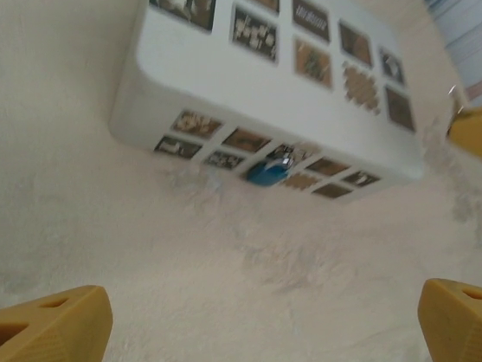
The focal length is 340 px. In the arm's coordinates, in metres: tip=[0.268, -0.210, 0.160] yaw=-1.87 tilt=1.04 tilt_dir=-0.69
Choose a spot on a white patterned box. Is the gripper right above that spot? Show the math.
White patterned box: pixel (246, 75)
Where the gripper would land: (128, 321)
Offset right in the picture ≈ 0.025 m
Offset up in the picture ≈ 0.139 m
Picture right, in the arm's axes = (cos(yaw), sin(yaw)) = (cos(-1.87), sin(-1.87)) = (-0.295, -0.956)
Picture up, in the arm's axes = (-sin(yaw), cos(yaw)) = (0.956, -0.295)
Move = offset right * picture right + offset up * picture up = 0.025 * (-0.295, -0.956) + 0.139 * (0.956, -0.295) = (0.126, -0.065) m
New position = tip + move = (0.268, -0.210) + (0.126, -0.065) = (0.394, -0.275) m
Length of the move = sqrt(0.126^2 + (-0.065)^2) = 0.142 m
Lined up (within 0.02 m)? 0.142 >= 0.02, so no
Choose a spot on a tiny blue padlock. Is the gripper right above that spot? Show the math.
Tiny blue padlock: pixel (266, 173)
Where the gripper would land: (128, 321)
Offset right in the picture ≈ 0.078 m
Offset up in the picture ≈ 0.108 m
Picture right, in the arm's axes = (cos(yaw), sin(yaw)) = (cos(-1.87), sin(-1.87)) = (-0.295, -0.956)
Picture up, in the arm's axes = (-sin(yaw), cos(yaw)) = (0.956, -0.295)
Move = offset right * picture right + offset up * picture up = 0.078 * (-0.295, -0.956) + 0.108 * (0.956, -0.295) = (0.080, -0.106) m
New position = tip + move = (0.268, -0.210) + (0.080, -0.106) = (0.348, -0.316) m
Length of the move = sqrt(0.080^2 + (-0.106)^2) = 0.133 m
Lined up (within 0.02 m)? 0.133 >= 0.02, so no
